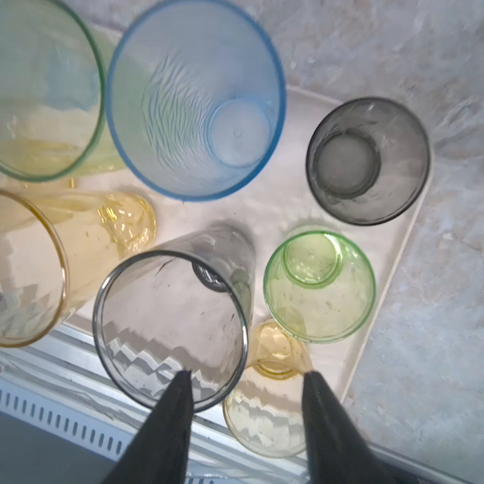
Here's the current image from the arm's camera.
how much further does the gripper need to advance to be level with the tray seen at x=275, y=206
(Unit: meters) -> 0.19 m
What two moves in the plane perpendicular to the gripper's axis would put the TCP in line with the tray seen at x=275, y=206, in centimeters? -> right 2 cm / down 3 cm
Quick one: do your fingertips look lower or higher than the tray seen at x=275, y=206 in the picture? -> lower
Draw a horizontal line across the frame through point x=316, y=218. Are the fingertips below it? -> yes
